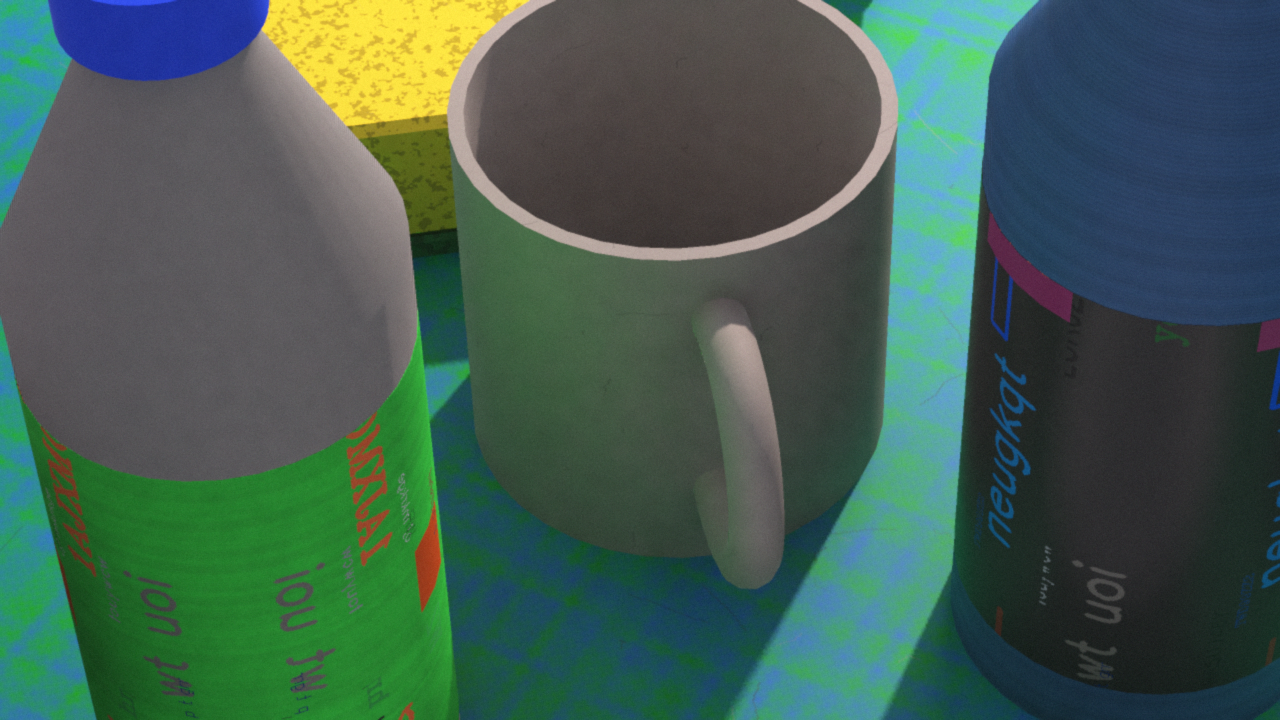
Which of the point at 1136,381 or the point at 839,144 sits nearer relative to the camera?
the point at 1136,381

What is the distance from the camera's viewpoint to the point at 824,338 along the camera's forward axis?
1.833 feet

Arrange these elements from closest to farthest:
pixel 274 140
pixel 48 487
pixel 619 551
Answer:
1. pixel 274 140
2. pixel 48 487
3. pixel 619 551

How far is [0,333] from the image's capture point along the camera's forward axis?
63.4 centimetres

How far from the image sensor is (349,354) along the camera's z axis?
0.447 metres

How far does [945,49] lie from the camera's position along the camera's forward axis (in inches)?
27.22

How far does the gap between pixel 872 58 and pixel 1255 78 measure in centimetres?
12.1

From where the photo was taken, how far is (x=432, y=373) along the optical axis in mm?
623

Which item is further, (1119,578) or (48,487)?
(1119,578)

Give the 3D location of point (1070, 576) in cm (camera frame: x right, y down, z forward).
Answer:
(7.4, 3.7, 52.7)

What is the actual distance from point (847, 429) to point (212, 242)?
18.5cm

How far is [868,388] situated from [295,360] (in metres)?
0.173

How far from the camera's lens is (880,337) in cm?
58.3

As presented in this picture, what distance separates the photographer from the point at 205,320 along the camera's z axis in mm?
434

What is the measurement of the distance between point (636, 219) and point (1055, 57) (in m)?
0.170

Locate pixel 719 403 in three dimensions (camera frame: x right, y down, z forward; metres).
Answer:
(0.014, 0.007, 0.526)

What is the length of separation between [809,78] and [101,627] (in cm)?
18.5

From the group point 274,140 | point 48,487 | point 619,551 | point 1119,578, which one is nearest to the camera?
point 274,140

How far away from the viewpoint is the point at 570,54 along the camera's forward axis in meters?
0.594

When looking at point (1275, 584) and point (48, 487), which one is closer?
point (48, 487)

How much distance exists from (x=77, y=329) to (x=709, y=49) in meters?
0.195

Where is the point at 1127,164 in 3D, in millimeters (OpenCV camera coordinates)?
(74, -30, 465)

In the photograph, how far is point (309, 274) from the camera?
438mm
